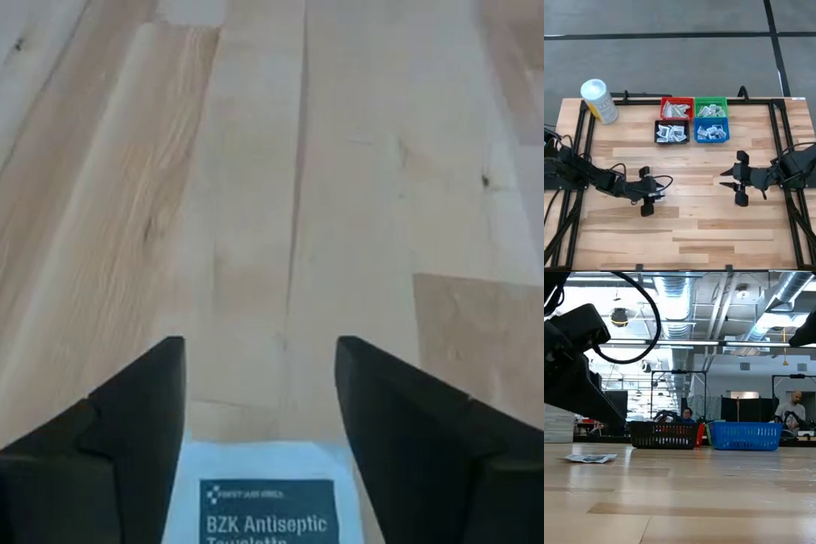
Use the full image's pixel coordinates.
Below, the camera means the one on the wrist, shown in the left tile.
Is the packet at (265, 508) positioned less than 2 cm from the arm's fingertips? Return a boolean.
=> false
